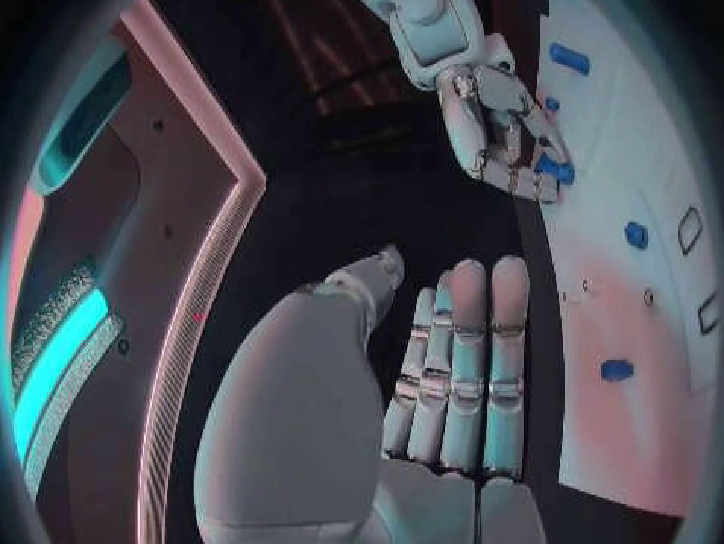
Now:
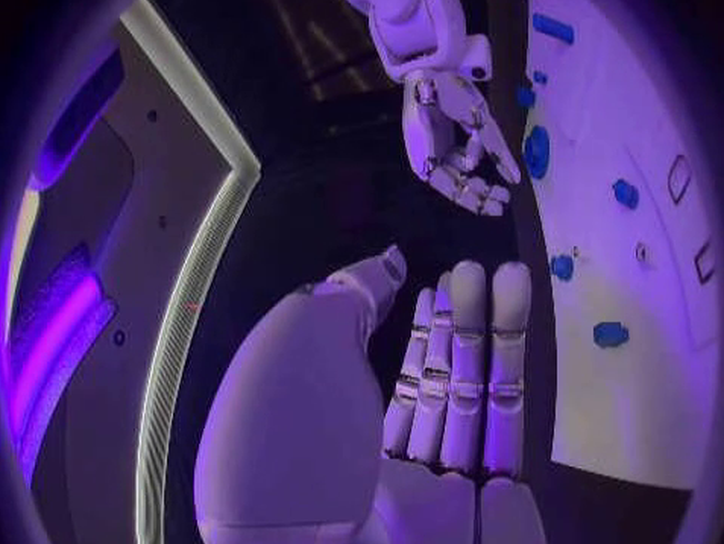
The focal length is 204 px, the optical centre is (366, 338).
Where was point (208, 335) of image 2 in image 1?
[213, 346]
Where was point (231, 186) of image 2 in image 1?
[237, 197]
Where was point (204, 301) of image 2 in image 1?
[208, 313]
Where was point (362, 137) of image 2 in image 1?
[366, 151]
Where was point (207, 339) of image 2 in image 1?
[211, 350]
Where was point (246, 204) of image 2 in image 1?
[251, 216]
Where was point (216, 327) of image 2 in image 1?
[221, 338]
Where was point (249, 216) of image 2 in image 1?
[254, 228]
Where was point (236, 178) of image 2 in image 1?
[241, 190]
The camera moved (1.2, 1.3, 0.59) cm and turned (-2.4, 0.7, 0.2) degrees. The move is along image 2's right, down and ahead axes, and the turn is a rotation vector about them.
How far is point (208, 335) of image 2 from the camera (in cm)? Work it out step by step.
Match in image 1: (213, 346)
Lens distortion: too large to triangulate
Depth by eye: about 100.0 cm
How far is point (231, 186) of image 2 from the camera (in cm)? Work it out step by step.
Match in image 1: (237, 197)
Lens distortion: too large to triangulate
Depth by eye: about 115.8 cm
